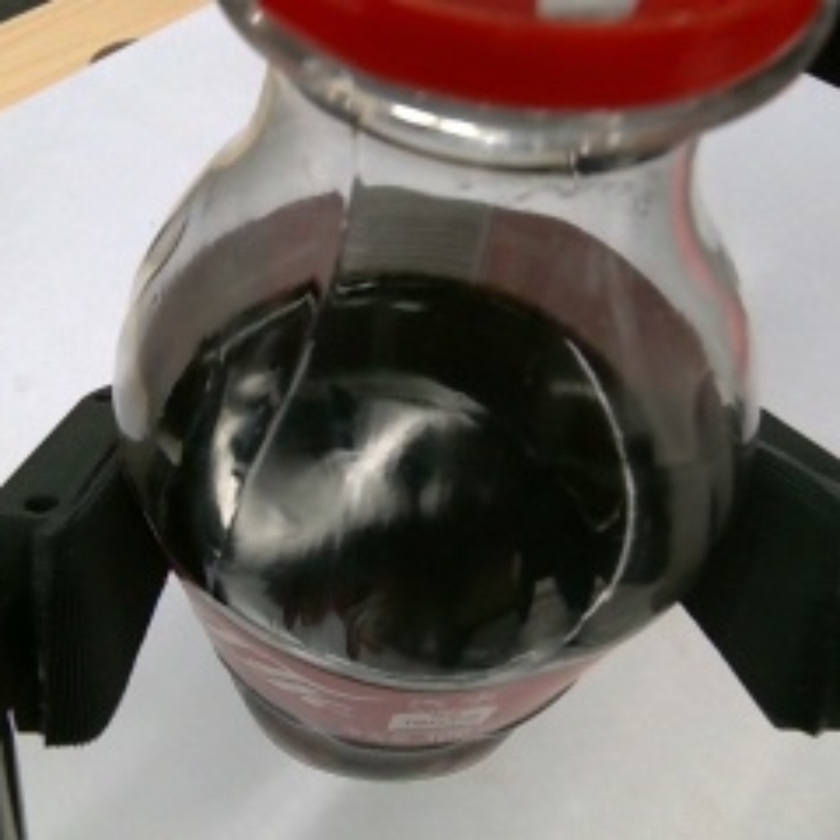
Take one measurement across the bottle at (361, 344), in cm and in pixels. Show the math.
Physical size ~ 6.7 cm
Opposite edges: (135, 302), (754, 419)
Size in the image = sqrt((754 - 135)**2 + (419 - 302)**2) = 630 px
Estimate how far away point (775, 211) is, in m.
0.358
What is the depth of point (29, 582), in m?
0.075
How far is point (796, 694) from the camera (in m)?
0.082
